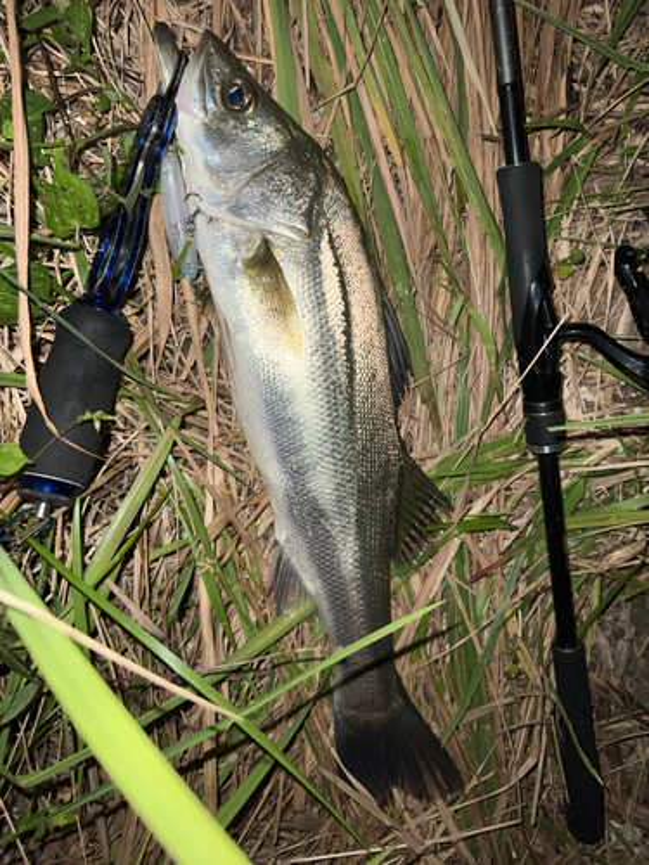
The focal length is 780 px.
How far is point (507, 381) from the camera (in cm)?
45.5
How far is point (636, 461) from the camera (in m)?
0.449
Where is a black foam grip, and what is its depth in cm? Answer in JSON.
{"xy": [570, 753], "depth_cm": 43.4}
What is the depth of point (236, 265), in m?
0.355
